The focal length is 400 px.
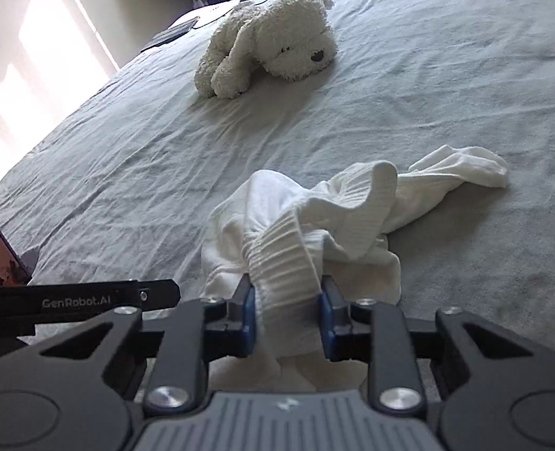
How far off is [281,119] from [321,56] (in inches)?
5.55

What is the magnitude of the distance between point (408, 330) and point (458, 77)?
0.375 metres

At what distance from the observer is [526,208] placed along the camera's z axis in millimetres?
222

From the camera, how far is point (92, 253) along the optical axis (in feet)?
1.381

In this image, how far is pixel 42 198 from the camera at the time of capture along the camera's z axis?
668 mm

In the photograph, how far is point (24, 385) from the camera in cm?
5.5

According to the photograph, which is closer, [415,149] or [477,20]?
[415,149]

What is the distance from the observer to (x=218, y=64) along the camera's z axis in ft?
2.060

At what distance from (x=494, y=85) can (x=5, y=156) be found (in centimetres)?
187.8

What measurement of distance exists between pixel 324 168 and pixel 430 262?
0.493 feet

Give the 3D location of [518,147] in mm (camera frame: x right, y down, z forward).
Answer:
(187, -57, 262)

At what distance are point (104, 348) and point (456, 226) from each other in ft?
0.754

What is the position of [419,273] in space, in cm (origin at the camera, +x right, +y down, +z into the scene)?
(8.6, 3.0, 23.1)

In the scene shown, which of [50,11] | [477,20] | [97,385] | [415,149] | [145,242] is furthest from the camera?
[50,11]

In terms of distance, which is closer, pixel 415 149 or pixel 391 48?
pixel 415 149

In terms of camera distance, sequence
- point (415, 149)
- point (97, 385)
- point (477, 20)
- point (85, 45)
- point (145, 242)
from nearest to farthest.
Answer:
point (97, 385) < point (415, 149) < point (145, 242) < point (477, 20) < point (85, 45)

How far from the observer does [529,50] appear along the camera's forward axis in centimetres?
34.6

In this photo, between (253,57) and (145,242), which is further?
(253,57)

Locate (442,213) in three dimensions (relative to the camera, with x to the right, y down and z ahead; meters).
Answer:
(0.113, -0.007, 0.255)

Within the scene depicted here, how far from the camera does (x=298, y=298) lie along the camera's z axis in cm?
12.6

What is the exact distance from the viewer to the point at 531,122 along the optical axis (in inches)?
10.73

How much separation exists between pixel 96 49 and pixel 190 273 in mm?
2078

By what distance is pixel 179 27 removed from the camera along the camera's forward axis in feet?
4.775
